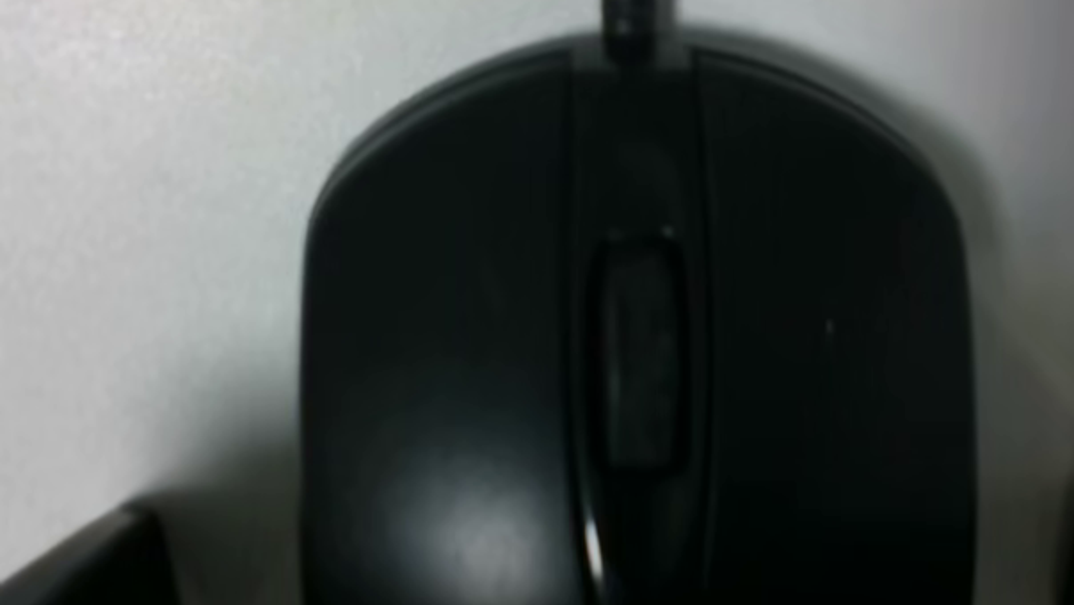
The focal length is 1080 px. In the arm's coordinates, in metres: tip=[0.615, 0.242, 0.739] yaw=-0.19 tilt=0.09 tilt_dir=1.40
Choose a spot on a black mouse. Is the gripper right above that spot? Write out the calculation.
Black mouse: pixel (637, 344)
Where the gripper would land: (608, 573)
Gap right in the image ≈ 0.002 m
Gap up in the image ≈ 0.035 m
Image right, in the arm's axes = (cos(yaw), sin(yaw)) = (cos(-0.19), sin(-0.19)) = (0.982, -0.189)
Image up, in the arm's axes = (-sin(yaw), cos(yaw)) = (0.189, 0.982)
Move = gap right * image right + gap up * image up = 0.002 * (0.982, -0.189) + 0.035 * (0.189, 0.982) = (0.009, 0.034) m
New position = tip + move = (0.615, 0.242) + (0.009, 0.034) = (0.624, 0.276) m
Distance to move = sqrt(0.009^2 + 0.034^2) = 0.035 m
Lined up (within 0.02 m)? 0.035 >= 0.02, so no
